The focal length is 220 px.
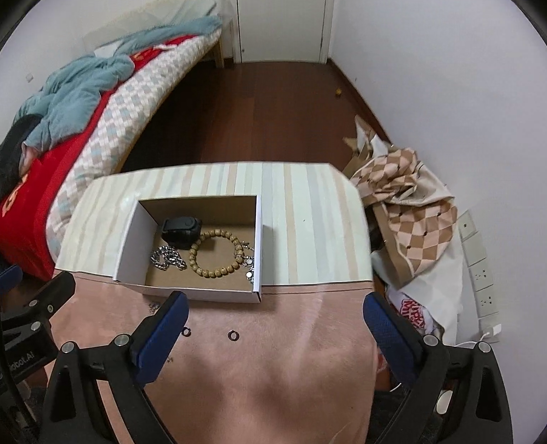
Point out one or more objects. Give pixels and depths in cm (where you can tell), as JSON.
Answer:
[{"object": "open cardboard box", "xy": [129, 253], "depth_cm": 23.8}, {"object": "thin charm chain", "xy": [249, 266]}, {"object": "wooden bead bracelet", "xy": [214, 253]}, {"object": "silver chain", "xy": [166, 259]}, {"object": "dark ring", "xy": [233, 334]}, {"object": "black band", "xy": [180, 228]}]

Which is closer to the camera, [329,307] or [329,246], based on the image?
[329,307]

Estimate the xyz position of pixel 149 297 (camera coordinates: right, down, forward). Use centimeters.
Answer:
(-17.5, 10.5, 26.1)

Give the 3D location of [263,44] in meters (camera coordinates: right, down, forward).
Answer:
(-0.101, -1.687, 1.580)

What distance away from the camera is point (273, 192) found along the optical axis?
0.349 m

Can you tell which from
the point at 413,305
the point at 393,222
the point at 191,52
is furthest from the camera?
the point at 191,52

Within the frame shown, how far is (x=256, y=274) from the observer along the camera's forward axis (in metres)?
0.212

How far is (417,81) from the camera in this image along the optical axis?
64.6cm

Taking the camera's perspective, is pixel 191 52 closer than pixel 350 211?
No

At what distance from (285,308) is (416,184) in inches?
22.90

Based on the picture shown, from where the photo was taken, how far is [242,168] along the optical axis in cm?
37.6

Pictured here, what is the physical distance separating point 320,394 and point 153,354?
234mm

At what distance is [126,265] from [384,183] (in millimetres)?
658

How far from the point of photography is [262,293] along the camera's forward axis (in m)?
0.269

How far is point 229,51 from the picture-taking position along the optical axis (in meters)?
1.616

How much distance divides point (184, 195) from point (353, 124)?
3.839 feet

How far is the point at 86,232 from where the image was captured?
12.26 inches

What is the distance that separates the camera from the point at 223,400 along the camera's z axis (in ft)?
0.645
